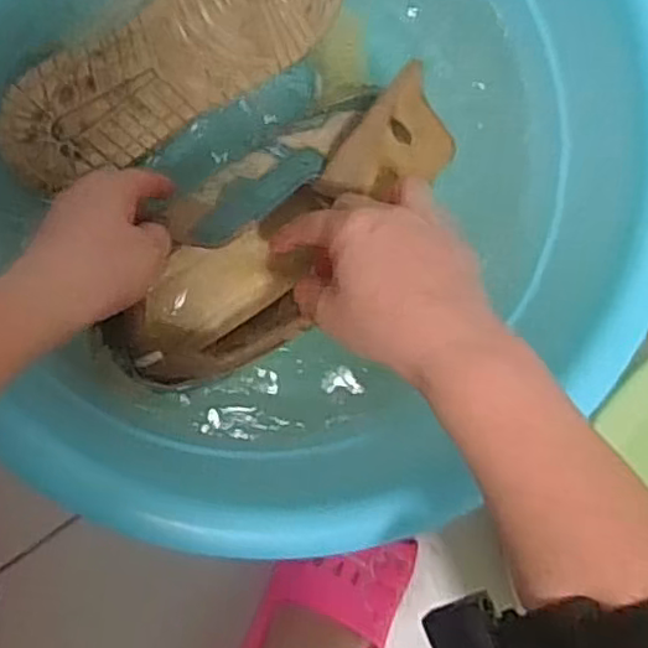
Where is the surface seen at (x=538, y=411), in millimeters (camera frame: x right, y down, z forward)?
(86, 35, 327)

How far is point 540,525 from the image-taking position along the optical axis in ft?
1.02

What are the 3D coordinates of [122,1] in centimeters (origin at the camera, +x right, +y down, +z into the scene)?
(-12.7, -20.3, 42.7)

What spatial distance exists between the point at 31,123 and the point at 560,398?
31.3 cm

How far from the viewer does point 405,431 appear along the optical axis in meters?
0.46

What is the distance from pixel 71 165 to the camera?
16.30 inches

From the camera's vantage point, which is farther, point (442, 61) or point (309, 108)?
point (442, 61)

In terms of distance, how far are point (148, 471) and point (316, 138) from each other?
0.23m

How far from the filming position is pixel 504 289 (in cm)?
50.6

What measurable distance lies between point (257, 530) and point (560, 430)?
0.16 meters

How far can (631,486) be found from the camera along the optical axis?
1.054 feet

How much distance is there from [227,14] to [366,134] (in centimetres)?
11.5

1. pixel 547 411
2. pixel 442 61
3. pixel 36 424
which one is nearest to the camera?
pixel 547 411

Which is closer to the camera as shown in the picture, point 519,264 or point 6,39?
point 6,39

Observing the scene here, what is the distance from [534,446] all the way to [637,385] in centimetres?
43.0

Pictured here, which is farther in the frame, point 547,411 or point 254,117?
point 254,117

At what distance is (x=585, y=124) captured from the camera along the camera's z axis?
18.75 inches

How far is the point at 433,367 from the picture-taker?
0.34m

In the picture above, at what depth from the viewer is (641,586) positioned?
11.59 inches

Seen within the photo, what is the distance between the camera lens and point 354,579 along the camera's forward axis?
53.9 centimetres

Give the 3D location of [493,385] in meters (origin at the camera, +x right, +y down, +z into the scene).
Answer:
(0.069, 0.024, 0.330)

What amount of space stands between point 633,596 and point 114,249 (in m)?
0.25

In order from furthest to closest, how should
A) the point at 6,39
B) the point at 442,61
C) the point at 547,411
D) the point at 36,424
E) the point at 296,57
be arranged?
the point at 442,61
the point at 296,57
the point at 6,39
the point at 36,424
the point at 547,411
